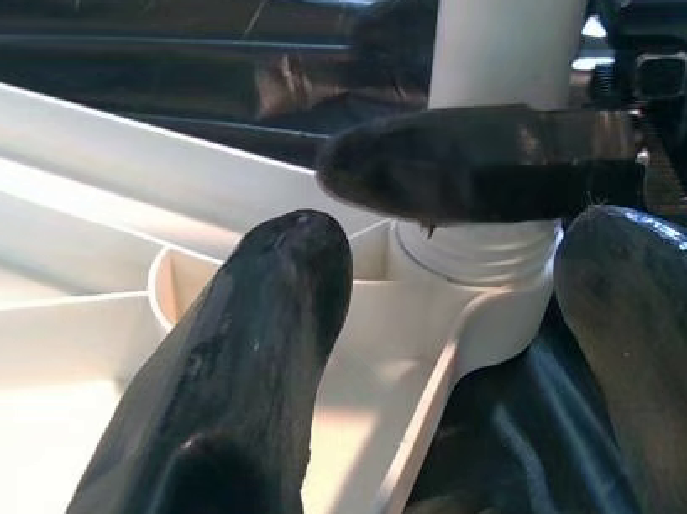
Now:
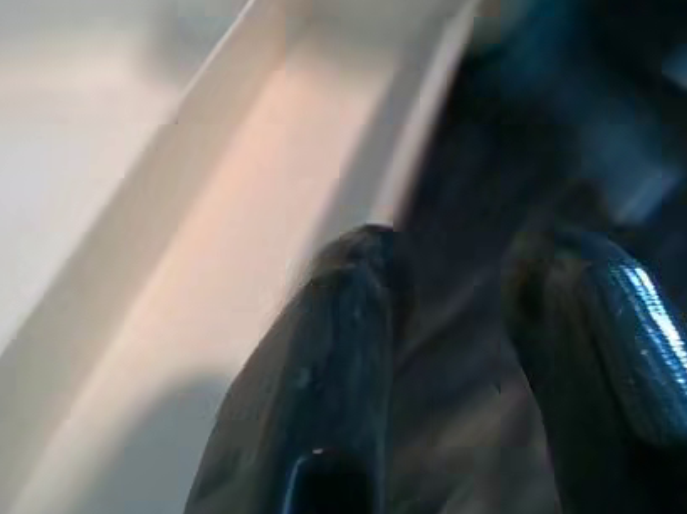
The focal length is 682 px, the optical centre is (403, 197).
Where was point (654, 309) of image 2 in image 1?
on the gripper
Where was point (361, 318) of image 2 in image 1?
on the gripper
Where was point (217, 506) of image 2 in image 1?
on the gripper
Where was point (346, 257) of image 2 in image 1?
on the gripper
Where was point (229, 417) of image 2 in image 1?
on the gripper
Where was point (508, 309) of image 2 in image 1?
on the gripper
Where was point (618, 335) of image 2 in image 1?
on the gripper
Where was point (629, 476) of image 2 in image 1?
on the gripper
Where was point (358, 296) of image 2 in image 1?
on the gripper
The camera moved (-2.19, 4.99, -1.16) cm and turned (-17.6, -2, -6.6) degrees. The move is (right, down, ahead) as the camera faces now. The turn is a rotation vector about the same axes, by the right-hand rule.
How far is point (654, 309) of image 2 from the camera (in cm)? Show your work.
Same point in image 1: it moves with the camera, so can't triangulate
Estimated depth: about 7.1 cm
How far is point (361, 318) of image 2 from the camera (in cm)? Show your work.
Same point in image 1: it moves with the camera, so can't triangulate
Estimated depth: about 7.4 cm
